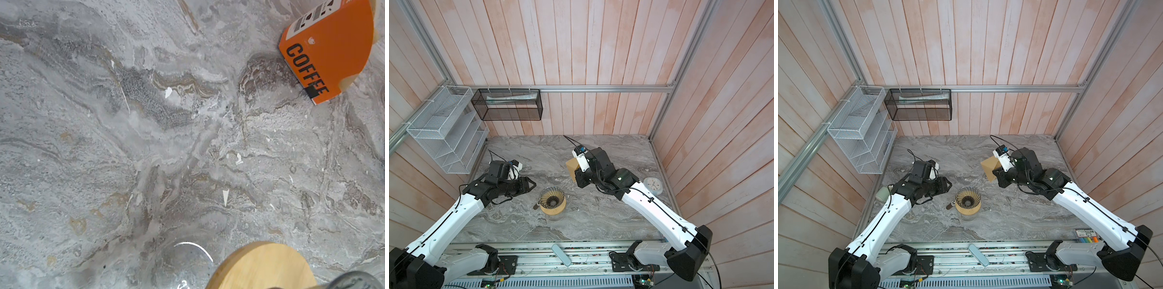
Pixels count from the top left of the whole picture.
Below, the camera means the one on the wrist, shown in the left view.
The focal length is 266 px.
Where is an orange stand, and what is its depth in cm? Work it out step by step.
Pixel: (329, 43)
Endpoints: (322, 3), (364, 66)
Size in the image = √((364 − 322)² + (66 − 3)²) = 76 px
Actual size ≈ 9.5 cm
Distance from the camera = focal length × actual size ÷ size in the image = 266 × 9.5 ÷ 76 = 33.2 cm
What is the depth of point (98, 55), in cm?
25.3
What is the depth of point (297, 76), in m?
0.401
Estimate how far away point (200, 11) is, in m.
0.317
